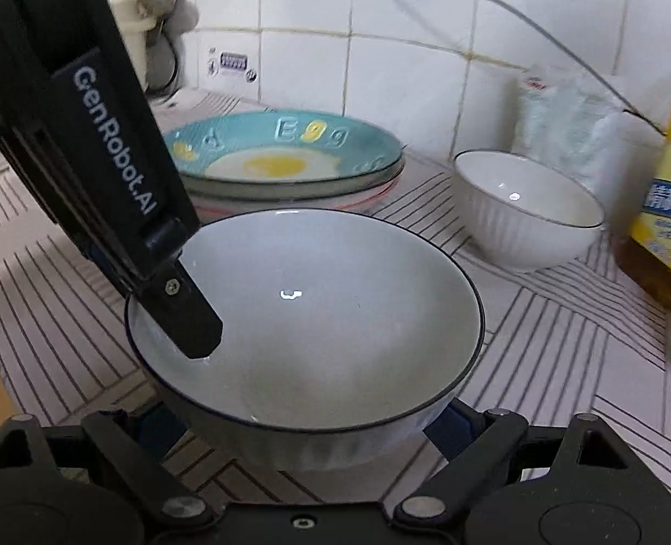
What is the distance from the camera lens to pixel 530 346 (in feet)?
0.72

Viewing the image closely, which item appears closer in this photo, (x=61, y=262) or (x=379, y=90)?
(x=61, y=262)

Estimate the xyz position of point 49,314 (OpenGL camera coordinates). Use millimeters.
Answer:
(-176, -24, -206)

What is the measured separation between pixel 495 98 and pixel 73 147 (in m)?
0.42

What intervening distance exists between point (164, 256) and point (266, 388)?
6.8cm

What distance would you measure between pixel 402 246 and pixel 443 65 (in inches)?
13.20

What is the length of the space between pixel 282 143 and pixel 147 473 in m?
0.36

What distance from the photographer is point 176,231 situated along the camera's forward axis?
0.10 m

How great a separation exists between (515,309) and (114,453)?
24.1 cm

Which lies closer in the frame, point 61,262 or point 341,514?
point 341,514

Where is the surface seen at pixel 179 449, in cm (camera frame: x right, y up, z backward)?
(-6.5, -7.4, -15.0)

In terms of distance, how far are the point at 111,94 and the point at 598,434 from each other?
0.13 metres

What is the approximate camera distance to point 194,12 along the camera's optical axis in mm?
569

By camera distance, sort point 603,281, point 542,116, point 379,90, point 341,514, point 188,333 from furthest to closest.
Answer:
point 379,90 → point 542,116 → point 603,281 → point 188,333 → point 341,514

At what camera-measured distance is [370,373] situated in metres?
0.14

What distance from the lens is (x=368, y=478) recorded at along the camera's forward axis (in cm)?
15.2

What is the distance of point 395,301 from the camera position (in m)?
0.15

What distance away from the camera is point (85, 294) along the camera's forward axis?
22.3 centimetres

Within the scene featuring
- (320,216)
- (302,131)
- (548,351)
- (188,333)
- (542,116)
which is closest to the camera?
(188,333)

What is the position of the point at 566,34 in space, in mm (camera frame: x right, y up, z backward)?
(227, 233, -299)

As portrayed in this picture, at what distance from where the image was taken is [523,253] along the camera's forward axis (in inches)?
9.79

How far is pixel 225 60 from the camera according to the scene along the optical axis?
58.1cm

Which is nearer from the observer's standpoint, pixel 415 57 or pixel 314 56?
pixel 415 57
